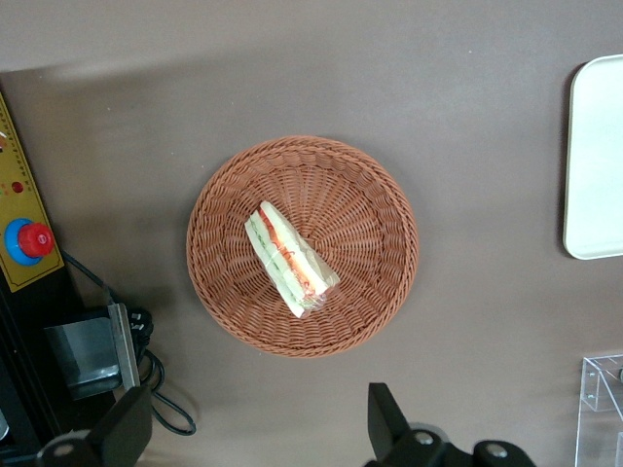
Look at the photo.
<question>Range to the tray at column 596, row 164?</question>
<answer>50.3 cm.</answer>
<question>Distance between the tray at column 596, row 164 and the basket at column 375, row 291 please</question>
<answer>34.1 cm.</answer>
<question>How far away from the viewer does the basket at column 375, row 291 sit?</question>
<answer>52.1 cm.</answer>
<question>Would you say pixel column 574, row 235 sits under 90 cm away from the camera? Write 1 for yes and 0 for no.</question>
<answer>1</answer>
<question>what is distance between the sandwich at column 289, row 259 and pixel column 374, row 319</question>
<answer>15.3 cm.</answer>
